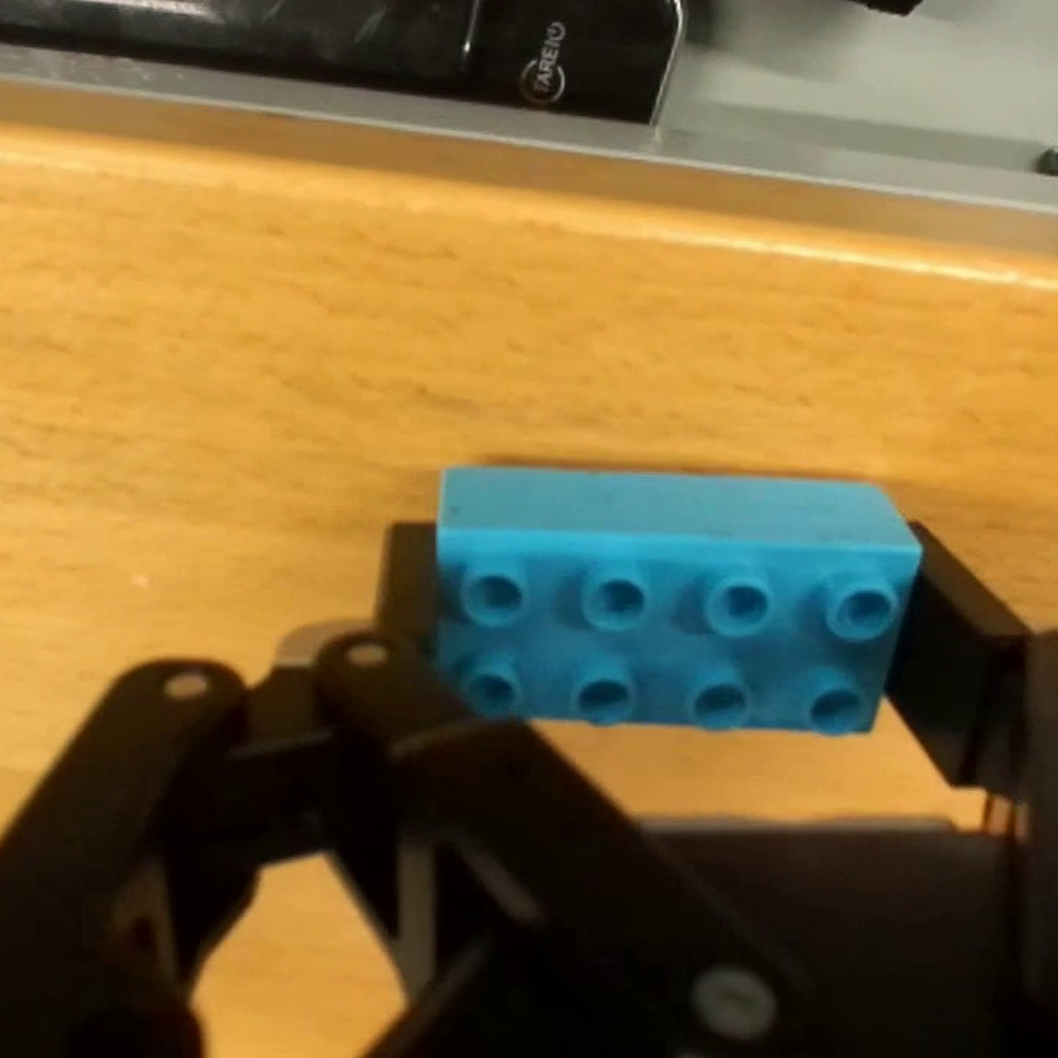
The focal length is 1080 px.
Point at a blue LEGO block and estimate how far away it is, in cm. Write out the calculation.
Location: (675, 600)
Endpoints: (437, 589), (905, 610)
Size in pixels = √((905 - 437)² + (610 - 589)²) = 468 px
Actual size ≈ 6.4 cm
Distance = focal length × actual size / size in pixels = 1080 × 6.4 / 468 = 14.8 cm
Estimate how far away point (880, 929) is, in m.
0.084
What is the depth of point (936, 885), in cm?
8.8
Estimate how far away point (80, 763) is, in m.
0.099
